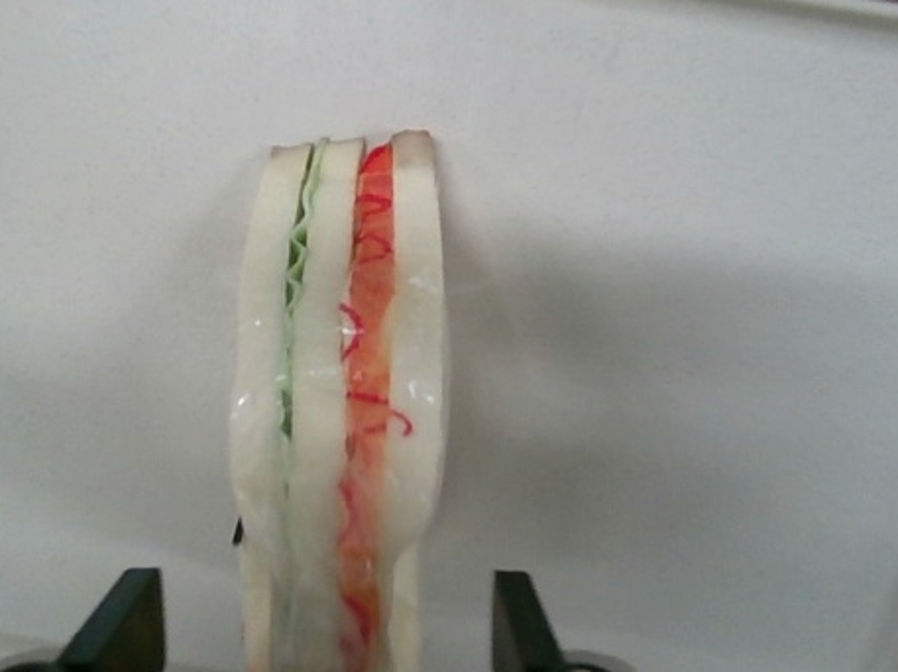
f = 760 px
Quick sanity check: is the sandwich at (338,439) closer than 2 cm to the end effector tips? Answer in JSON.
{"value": false}
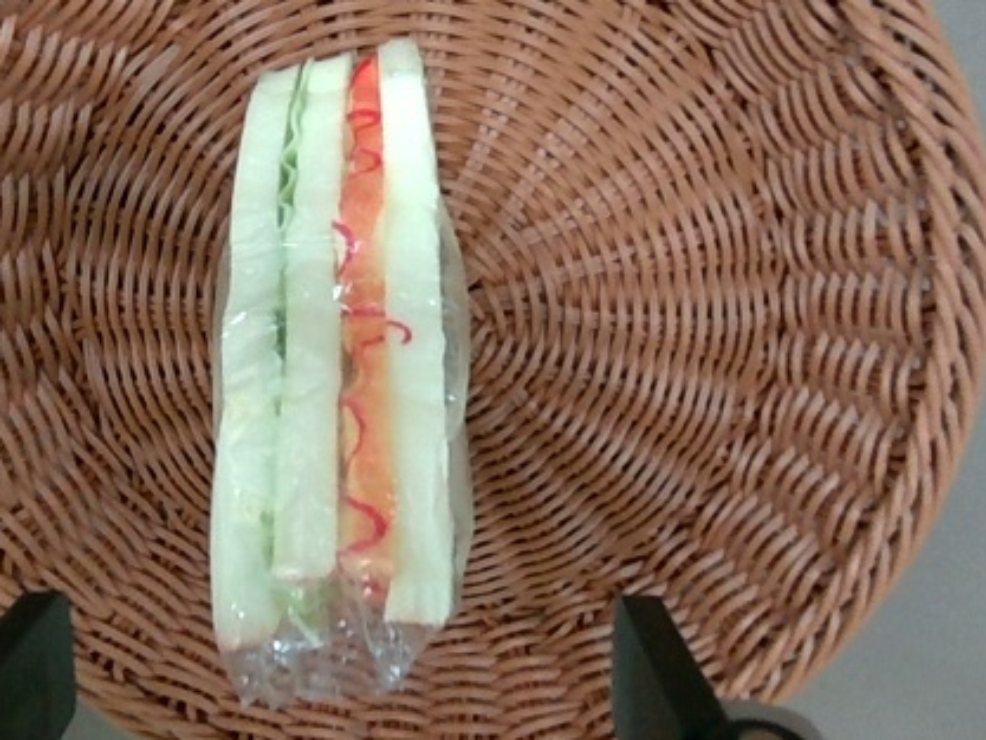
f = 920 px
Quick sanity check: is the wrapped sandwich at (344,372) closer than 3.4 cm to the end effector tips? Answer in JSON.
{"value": false}
